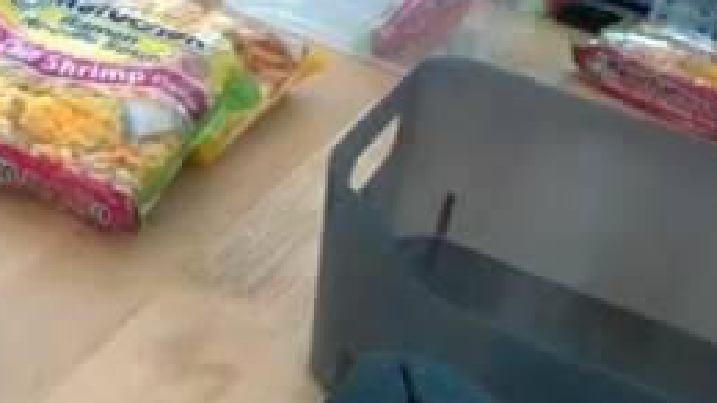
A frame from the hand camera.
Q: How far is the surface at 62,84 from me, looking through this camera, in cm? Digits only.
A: 35.9
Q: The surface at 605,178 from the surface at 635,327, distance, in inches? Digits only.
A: 2.5
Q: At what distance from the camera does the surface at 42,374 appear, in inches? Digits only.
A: 11.1
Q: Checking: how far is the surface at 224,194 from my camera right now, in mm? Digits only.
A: 399
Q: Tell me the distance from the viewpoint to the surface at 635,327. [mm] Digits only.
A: 378
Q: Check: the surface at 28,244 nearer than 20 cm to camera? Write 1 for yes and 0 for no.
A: 0
